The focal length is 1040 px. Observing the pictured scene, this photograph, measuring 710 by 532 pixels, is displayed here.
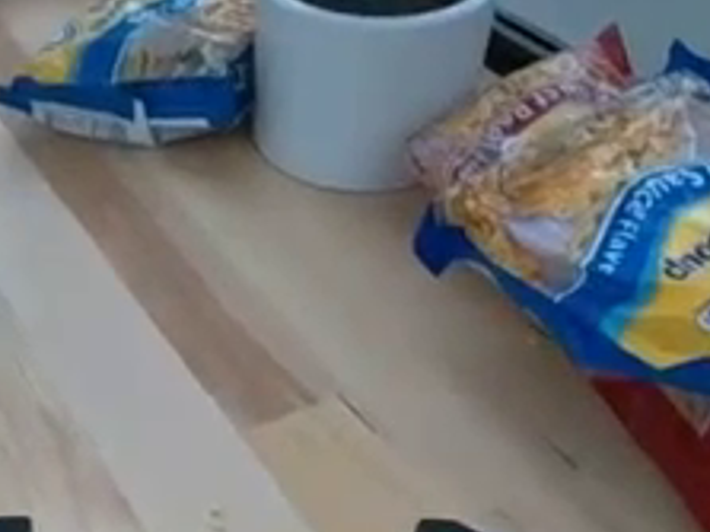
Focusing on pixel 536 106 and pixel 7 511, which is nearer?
pixel 7 511

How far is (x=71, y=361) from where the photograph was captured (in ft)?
1.189

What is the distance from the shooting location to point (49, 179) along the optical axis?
1.513 ft

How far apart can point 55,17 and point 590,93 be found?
321mm

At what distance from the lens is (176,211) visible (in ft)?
1.461

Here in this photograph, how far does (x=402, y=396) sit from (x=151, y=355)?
0.296 feet

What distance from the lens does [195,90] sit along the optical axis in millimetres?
461

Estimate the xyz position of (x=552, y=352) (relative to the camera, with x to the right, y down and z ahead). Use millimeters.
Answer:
(68, 32, 388)

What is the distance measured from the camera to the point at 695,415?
319 mm

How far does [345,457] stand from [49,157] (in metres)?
0.228

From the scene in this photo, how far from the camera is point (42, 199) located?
0.446 m

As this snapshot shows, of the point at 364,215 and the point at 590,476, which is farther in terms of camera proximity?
the point at 364,215

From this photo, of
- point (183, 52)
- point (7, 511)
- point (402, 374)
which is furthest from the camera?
point (183, 52)

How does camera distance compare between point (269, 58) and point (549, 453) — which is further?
point (269, 58)

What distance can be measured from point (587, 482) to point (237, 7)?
282 mm

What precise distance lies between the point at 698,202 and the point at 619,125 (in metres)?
0.049

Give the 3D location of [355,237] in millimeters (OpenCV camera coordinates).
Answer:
(-2, -11, 438)

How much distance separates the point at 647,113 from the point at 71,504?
0.781 feet

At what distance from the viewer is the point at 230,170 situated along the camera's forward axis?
1.555 ft

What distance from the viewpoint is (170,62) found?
1.528 feet

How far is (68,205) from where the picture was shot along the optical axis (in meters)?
0.445

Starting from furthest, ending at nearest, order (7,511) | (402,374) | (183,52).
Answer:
(183,52), (402,374), (7,511)

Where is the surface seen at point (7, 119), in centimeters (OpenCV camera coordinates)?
(-17.2, -7.4, 50.2)
